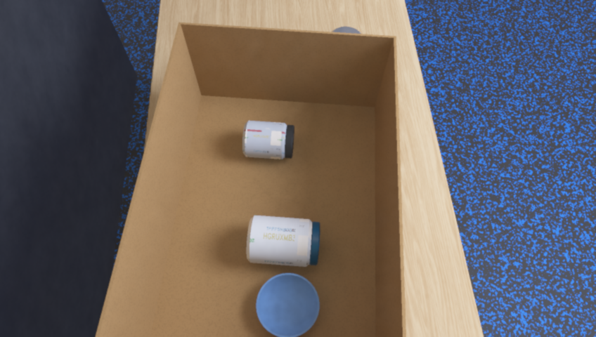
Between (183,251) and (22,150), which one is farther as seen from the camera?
(22,150)

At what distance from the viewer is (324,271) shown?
85.1 centimetres

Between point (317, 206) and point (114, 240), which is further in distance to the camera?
point (114, 240)

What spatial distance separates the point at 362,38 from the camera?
839 mm

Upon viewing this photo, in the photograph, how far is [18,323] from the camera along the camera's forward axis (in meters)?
1.05

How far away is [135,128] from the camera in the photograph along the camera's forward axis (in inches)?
75.59

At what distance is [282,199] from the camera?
91.7 centimetres

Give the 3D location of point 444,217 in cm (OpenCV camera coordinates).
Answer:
(29.0, 9.7, 90.7)

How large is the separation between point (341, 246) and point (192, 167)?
0.34 meters

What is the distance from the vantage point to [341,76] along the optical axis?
93.8cm

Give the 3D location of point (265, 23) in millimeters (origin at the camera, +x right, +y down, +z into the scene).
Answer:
(-81, -362, 1141)

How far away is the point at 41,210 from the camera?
118.1cm

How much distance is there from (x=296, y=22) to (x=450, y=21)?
1.35 metres

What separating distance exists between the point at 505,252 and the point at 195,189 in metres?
1.27

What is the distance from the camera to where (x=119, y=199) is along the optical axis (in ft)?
5.75

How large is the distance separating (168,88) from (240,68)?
19.0 cm

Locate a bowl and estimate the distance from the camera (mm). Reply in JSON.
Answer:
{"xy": [287, 305], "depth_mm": 818}

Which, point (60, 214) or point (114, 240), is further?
point (114, 240)
